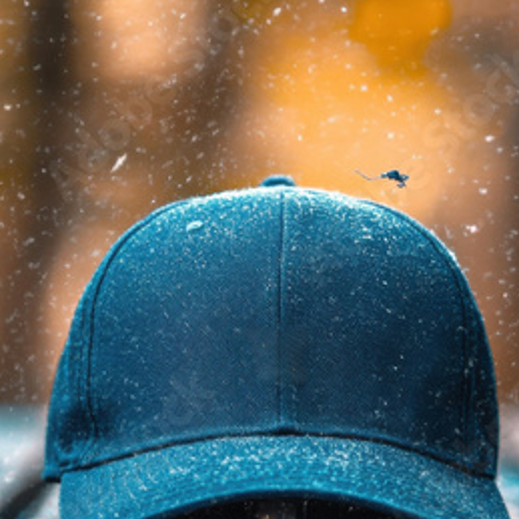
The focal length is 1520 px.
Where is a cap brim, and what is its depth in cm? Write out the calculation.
Position in the image: (281, 475)
Edges: (65, 483), (497, 491)
Span in pixels = √((497 - 65)² + (491 - 483)²) = 432 px
Actual span ≈ 16.5 cm
Distance = focal length × actual span / span in pixels = 1520 × 16.5 / 432 = 58.1 cm
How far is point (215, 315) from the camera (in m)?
0.631
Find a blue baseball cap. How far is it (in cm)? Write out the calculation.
Position in the image: (277, 369)
Edges: (57, 373), (489, 365)
Span in pixels = √((489 - 57)² + (373 - 365)²) = 432 px
Actual span ≈ 18.0 cm
Distance = focal length × actual span / span in pixels = 1520 × 18.0 / 432 = 63.3 cm
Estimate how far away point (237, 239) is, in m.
0.662
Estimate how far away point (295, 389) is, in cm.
60.9
